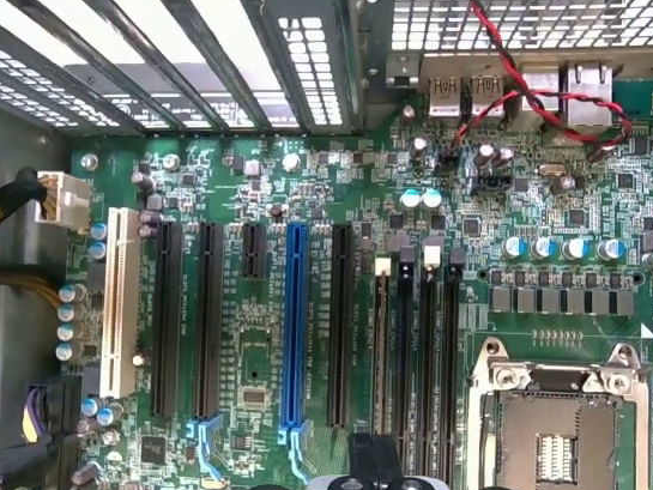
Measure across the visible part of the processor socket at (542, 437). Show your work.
Actual size: about 7.8 cm
Opposite edges: (466, 435), (648, 442)
Apparent size = sqrt((648 - 466)^2 + (442 - 435)^2) = 182 px
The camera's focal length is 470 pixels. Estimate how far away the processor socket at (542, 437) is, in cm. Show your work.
Distance = focal length * actual size / apparent size = 470 * 7.8 / 182 = 20.1 cm
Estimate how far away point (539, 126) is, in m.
0.20
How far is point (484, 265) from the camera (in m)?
0.21
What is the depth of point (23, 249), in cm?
21.4
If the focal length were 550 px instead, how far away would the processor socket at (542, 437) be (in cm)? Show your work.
Distance = focal length * actual size / apparent size = 550 * 7.8 / 182 = 23.6 cm
